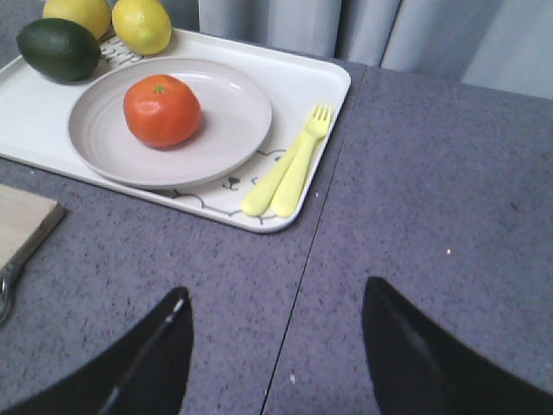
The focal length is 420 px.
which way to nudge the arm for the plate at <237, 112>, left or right Left
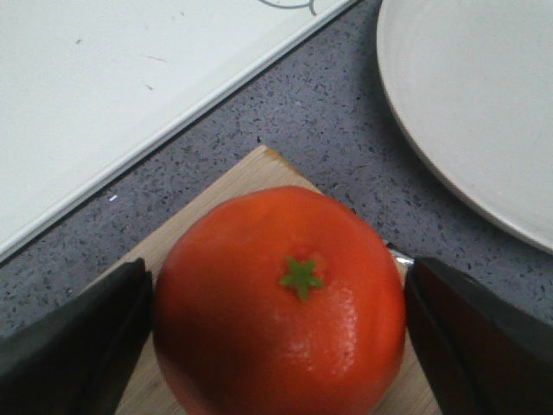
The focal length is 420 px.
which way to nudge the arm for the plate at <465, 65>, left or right Right
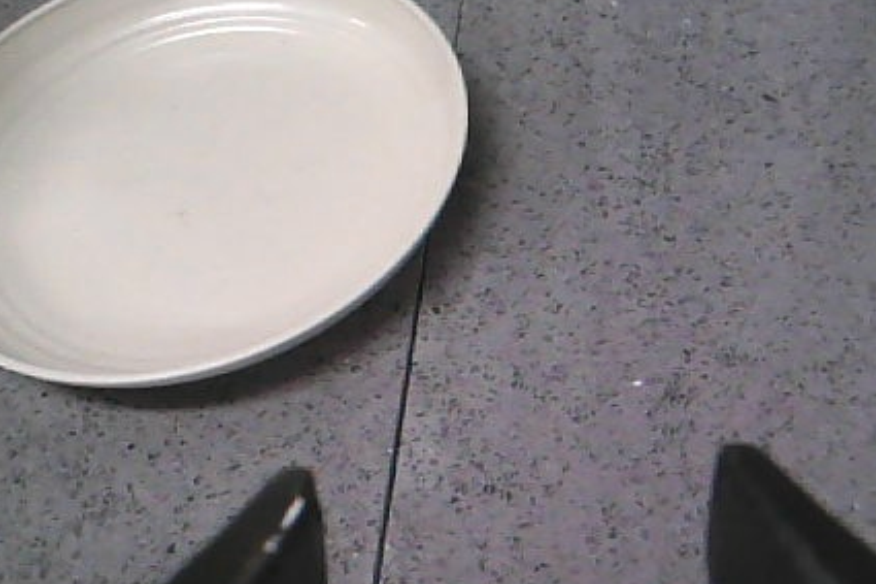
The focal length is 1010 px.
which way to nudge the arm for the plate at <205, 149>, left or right Left
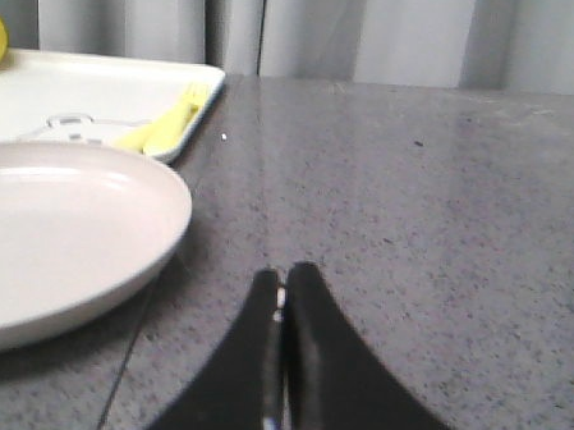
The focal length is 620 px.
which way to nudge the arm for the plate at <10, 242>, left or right Left
